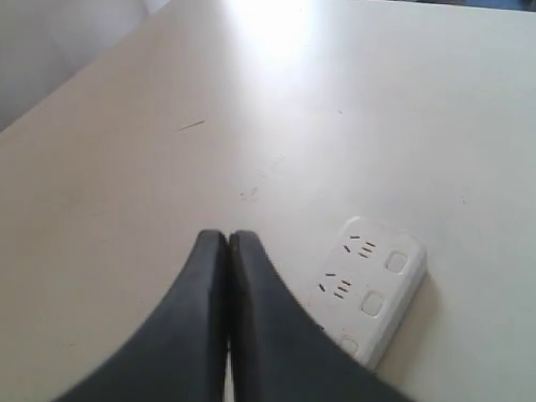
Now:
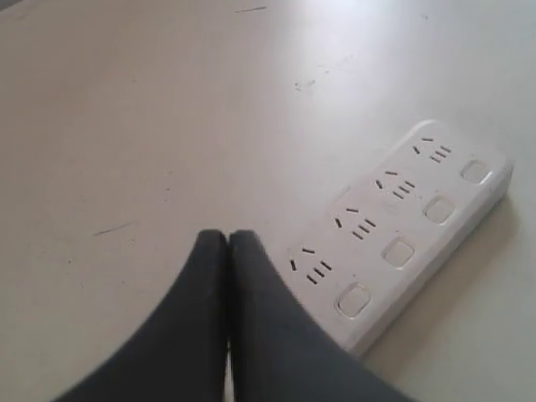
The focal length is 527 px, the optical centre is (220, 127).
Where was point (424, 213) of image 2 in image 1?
[361, 308]
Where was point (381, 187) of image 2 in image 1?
[324, 290]
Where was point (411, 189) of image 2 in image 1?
[348, 288]
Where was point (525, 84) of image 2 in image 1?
[429, 164]
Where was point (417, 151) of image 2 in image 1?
[347, 249]
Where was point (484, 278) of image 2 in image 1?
[420, 356]
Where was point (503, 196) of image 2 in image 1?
[424, 274]
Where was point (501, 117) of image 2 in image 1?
[413, 199]
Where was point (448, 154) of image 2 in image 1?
[373, 248]
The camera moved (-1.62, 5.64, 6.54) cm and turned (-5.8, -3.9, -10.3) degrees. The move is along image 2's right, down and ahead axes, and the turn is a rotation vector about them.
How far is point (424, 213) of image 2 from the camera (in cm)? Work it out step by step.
In image 1: (361, 308)
Lens distortion: small
Without the rotation = (361, 308) rotated by (5.8, 3.9, 10.3) degrees = (365, 278)
Disparity in y = 278 − 213 = 65 px
Pixels from centre = 278 − 127 = 151 px
Depth = (focal length × move down − pixels from centre × move ahead) / disparity = (527 × 5.64 − 151 × 6.54) / 65 = (2972.28 − 987.54) / 65 = 1984.74 / 65 = 30.5 cm
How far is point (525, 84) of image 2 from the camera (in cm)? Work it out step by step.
In image 1: (429, 164)
Lens distortion: small
Without the rotation = (429, 164) rotated by (5.8, 3.9, 10.3) degrees = (465, 152)
Disparity in y = 152 − 84 = 68 px
Pixels from centre = 152 − 127 = 25 px
Depth = (focal length × move down − pixels from centre × move ahead) / disparity = (527 × 5.64 − 25 × 6.54) / 68 = (2972.28 − 163.5) / 68 = 2808.78 / 68 = 41.3 cm
